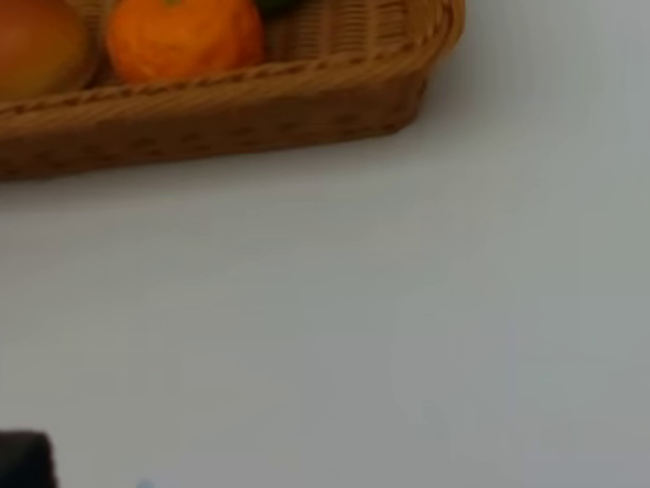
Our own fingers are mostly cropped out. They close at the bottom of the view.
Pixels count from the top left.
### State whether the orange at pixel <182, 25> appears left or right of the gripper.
Left

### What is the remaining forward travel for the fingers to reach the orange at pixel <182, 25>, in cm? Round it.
41 centimetres

